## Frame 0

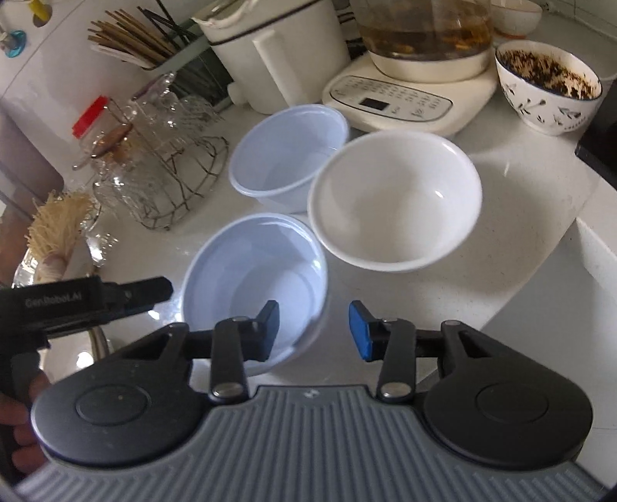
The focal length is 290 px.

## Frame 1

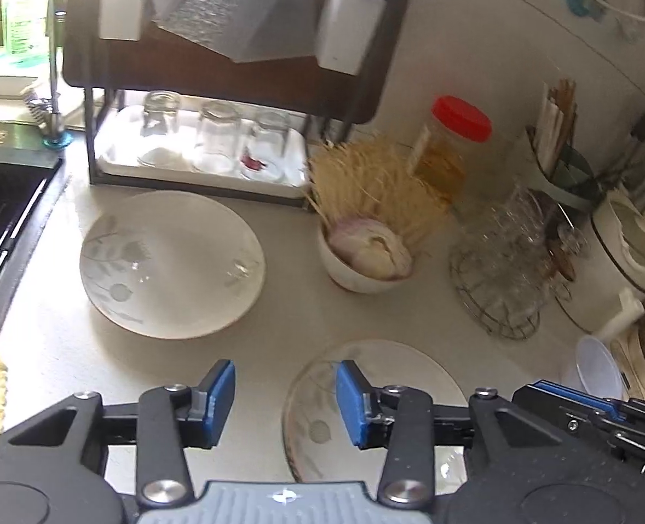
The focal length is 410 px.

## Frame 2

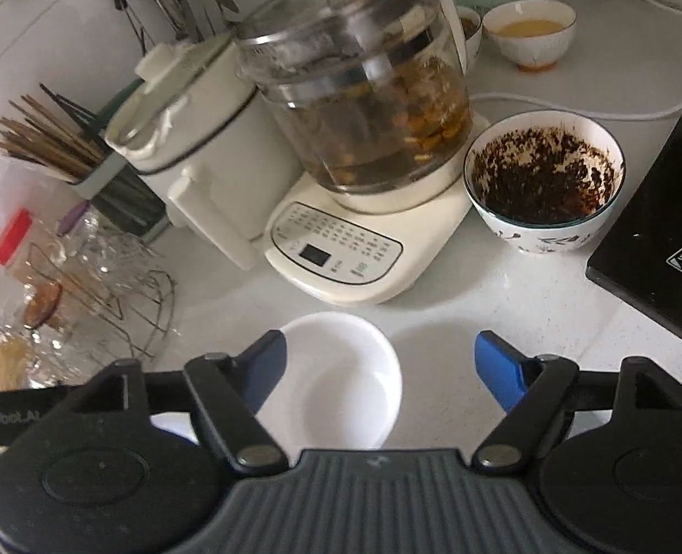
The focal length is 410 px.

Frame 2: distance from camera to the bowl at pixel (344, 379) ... 30 centimetres
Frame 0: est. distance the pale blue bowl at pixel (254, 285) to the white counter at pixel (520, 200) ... 22 centimetres
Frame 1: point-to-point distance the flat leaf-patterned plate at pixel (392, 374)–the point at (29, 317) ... 36 centimetres
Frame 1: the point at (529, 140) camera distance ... 57 centimetres
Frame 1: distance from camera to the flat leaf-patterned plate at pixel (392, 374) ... 39 centimetres
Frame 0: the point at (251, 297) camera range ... 20 centimetres
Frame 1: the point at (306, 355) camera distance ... 40 centimetres
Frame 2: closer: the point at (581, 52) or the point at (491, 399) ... the point at (491, 399)
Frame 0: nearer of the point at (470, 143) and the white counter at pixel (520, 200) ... the white counter at pixel (520, 200)
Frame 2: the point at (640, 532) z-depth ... 3 centimetres
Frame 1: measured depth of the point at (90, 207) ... 42 centimetres
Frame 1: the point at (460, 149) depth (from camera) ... 54 centimetres
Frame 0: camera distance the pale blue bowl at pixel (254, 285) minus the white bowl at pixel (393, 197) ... -3 centimetres
